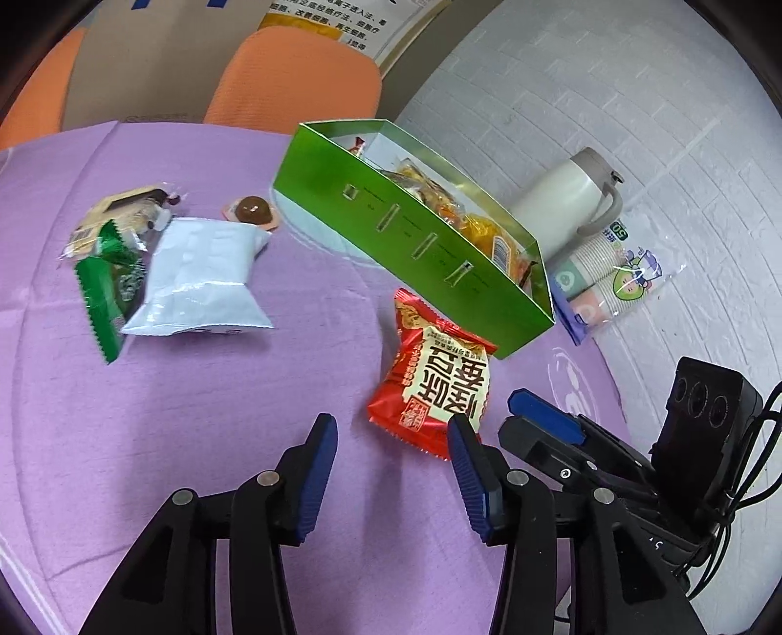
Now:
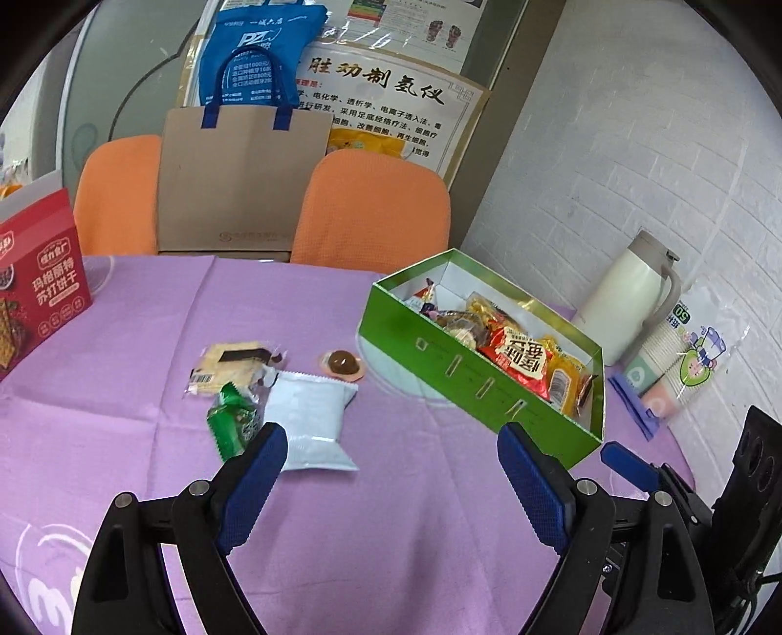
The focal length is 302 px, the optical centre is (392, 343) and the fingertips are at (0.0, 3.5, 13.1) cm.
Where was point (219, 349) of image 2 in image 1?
[107, 201]
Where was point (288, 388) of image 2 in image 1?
[184, 227]
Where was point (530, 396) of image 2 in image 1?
[478, 257]
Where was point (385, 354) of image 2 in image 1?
[303, 209]
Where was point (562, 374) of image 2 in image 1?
[504, 245]
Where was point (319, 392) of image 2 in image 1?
[225, 230]
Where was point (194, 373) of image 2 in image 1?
[73, 234]
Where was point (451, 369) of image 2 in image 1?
[384, 222]
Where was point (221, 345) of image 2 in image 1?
[110, 197]
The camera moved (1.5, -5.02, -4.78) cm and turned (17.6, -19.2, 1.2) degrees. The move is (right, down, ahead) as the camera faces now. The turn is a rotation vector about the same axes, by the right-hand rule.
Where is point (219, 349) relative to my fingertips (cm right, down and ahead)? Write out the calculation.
Same point in image 1: (107, 201)
Lens distortion: too large to triangulate
Depth by eye: about 24.6 cm
Right of the camera: about -16.0 cm
Down from the camera: about 0.5 cm
From the fingertips = (right, down, depth) - fingertips = (-16.0, 0.5, 24.6) - (0.0, 3.5, 13.1) = (-16.0, -3.0, 11.5) cm
Would closing now pinch that exact spot? no
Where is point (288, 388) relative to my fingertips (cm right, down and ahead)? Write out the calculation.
Same point in image 1: (184, 227)
Lens distortion: too large to triangulate
Depth by eye: about 22.4 cm
Right of the camera: about -8.2 cm
Down from the camera: about 3.5 cm
From the fingertips = (right, down, depth) - fingertips = (-8.2, 3.5, 22.4) - (0.0, 3.5, 13.1) = (-8.2, 0.0, 9.3) cm
Would closing now pinch that exact spot? no
